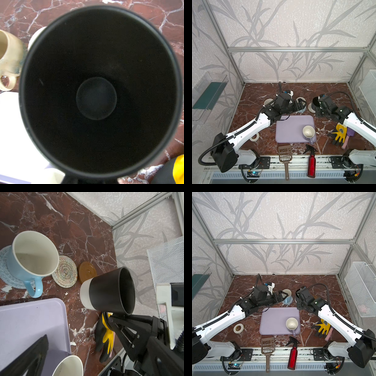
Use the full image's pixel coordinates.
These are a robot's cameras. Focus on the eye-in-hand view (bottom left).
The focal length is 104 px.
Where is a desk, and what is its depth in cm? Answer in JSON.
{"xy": [46, 216], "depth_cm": 34.6}
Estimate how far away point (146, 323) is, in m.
0.185
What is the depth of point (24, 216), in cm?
29.4
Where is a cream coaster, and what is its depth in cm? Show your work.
Location: (64, 273)
Opposite edges: (60, 286), (71, 259)
Size in pixels = sqrt((71 - 60)^2 + (286 - 259)^2) = 29 px
Actual size: about 10.6 cm
Depth = focal length * actual size / size in pixels = 104 * 10.6 / 29 = 38.0 cm
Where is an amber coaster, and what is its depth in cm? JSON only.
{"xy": [87, 270], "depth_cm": 44.5}
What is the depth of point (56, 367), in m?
0.211
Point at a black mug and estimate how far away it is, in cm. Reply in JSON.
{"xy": [108, 290], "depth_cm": 18.5}
